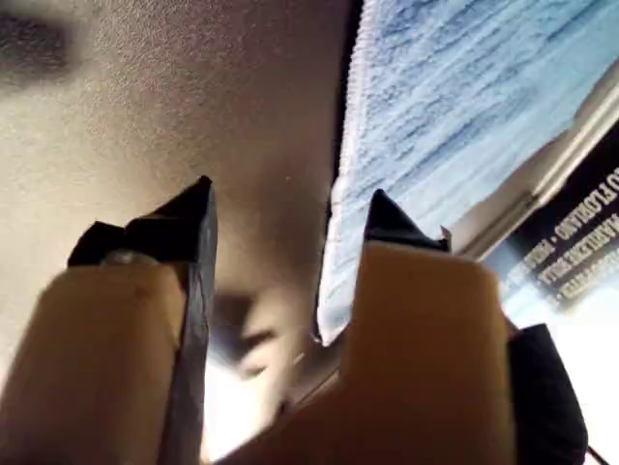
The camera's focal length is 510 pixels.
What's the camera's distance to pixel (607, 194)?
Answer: 29.7 in
